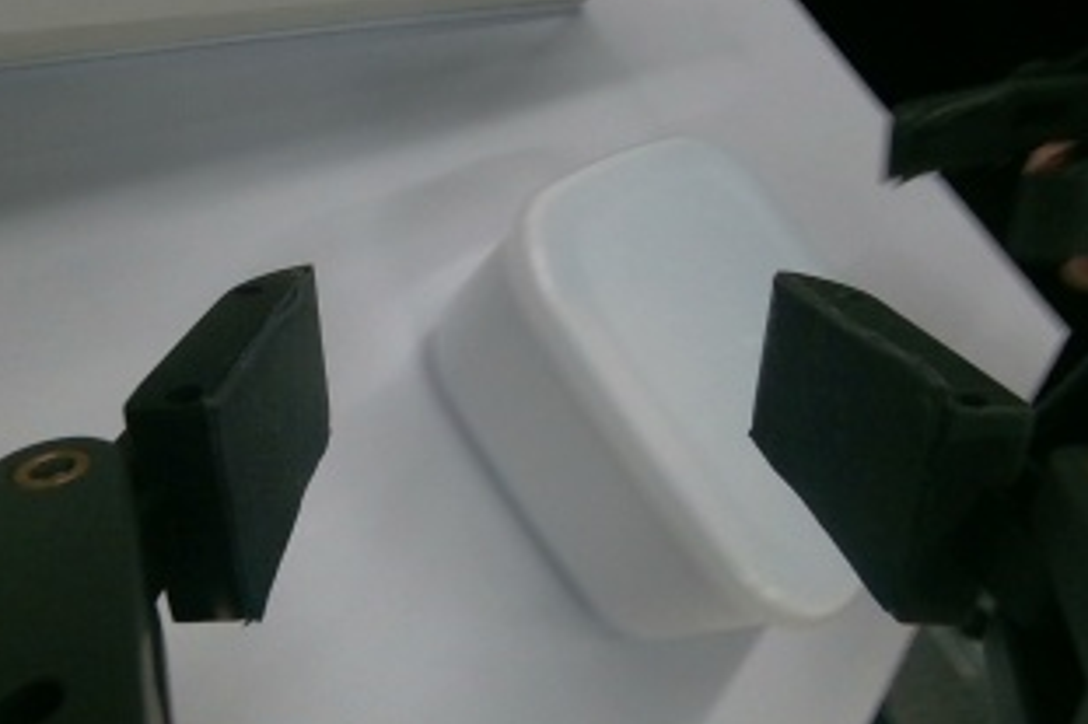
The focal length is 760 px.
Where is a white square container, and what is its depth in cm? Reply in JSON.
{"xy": [603, 323], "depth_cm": 17.1}
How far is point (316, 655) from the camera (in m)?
0.170
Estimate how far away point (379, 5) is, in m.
0.267
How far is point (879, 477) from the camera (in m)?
0.084
